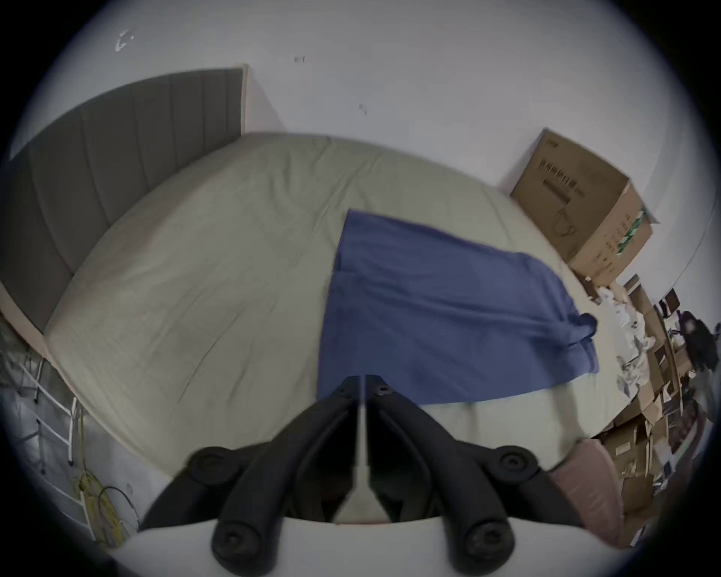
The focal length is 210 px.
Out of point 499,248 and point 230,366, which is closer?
point 230,366

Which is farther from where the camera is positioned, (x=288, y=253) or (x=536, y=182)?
(x=536, y=182)

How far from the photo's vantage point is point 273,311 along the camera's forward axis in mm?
234

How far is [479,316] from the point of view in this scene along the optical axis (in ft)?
0.947

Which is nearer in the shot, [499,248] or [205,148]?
[499,248]

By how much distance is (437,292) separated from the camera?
302 millimetres

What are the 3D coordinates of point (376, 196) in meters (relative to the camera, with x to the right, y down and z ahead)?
(0.034, -0.206, 0.445)

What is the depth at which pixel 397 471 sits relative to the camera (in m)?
0.061

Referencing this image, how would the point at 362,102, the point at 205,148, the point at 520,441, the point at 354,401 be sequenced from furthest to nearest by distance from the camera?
the point at 362,102
the point at 205,148
the point at 520,441
the point at 354,401

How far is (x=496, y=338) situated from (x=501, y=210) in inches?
24.47

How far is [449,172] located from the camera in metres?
0.762

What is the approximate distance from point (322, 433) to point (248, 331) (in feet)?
0.614

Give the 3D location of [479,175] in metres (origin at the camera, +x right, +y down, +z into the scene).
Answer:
(0.650, -0.621, 0.946)

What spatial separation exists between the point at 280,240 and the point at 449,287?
269mm

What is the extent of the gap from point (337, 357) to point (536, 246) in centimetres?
74.7

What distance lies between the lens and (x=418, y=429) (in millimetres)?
60

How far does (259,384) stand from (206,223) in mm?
289

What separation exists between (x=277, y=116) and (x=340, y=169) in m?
0.675

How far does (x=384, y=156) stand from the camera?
66.1cm

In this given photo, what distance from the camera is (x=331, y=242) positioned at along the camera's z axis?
0.323 m

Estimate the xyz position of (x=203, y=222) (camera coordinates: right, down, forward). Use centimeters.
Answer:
(-27.4, -11.8, 29.6)

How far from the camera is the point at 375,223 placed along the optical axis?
0.375 meters

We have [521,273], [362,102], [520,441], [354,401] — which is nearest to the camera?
[354,401]
